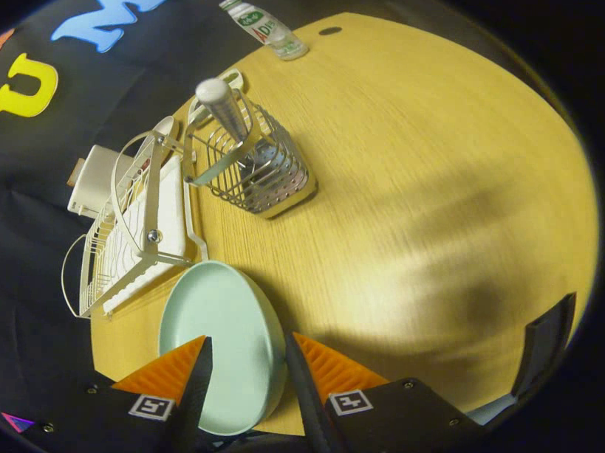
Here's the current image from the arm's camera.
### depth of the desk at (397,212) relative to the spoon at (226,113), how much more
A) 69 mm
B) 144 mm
A

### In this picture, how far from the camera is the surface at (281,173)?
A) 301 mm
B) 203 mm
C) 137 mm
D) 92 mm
B

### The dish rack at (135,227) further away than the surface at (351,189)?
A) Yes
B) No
A

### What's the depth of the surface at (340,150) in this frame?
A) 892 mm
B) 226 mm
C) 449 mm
B

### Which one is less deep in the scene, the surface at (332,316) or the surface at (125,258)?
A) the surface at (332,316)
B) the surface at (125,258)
A

